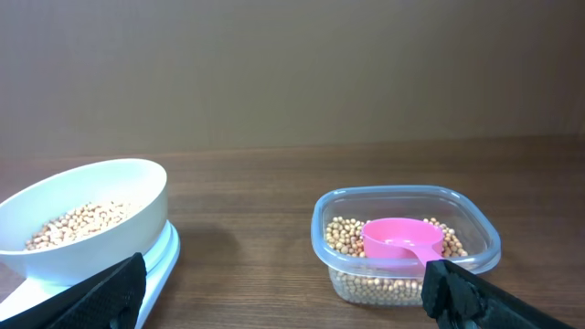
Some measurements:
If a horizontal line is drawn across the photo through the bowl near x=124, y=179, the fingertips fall below it.
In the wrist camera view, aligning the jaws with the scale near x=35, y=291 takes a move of 26.0 centimeters to the left and 17.1 centimeters down.
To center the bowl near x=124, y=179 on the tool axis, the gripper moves 21.4 centimeters to the left and 10.5 centimeters down.
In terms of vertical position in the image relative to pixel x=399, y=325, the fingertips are further up.
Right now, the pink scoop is 24.8 centimeters from the gripper tips.
